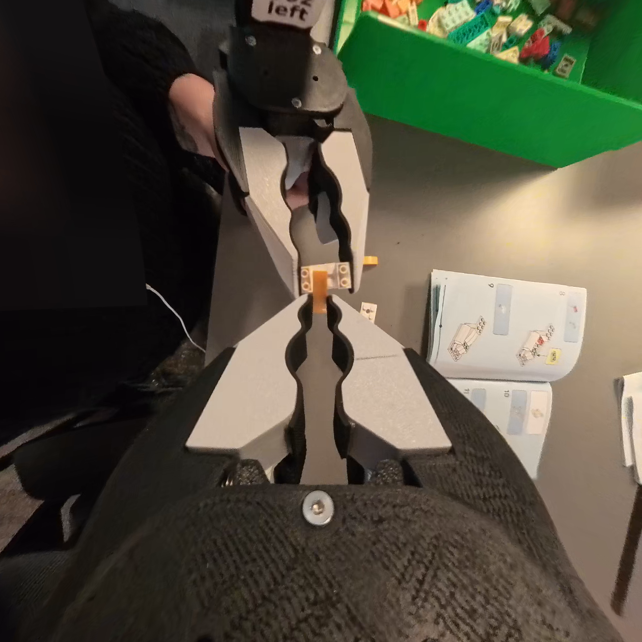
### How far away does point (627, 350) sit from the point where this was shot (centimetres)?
Close to 35 cm.

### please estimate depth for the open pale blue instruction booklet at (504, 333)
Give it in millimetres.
Maybe 294 mm.

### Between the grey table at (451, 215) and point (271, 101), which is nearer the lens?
Point (271, 101) is nearer.

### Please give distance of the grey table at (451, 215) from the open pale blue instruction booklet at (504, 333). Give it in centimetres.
Somewhere around 14 cm.

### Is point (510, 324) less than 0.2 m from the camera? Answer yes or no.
no

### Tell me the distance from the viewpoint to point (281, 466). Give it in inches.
The camera is 12 in from point (281, 466).

